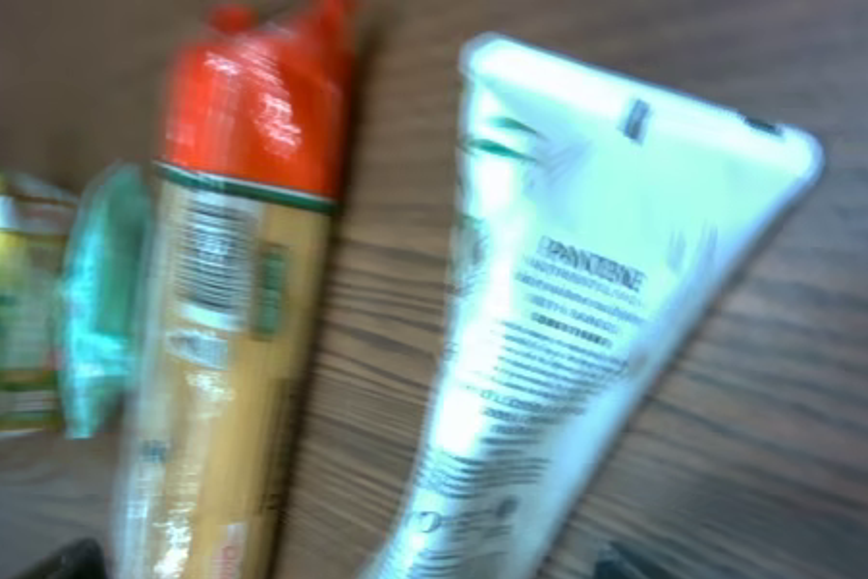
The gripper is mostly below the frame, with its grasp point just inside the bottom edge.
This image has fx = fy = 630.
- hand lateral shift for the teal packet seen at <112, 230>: Left by 0.095 metres
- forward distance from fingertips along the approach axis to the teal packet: 0.176 metres
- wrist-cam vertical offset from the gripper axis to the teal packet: Up by 0.008 metres
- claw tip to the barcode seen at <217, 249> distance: 0.142 metres
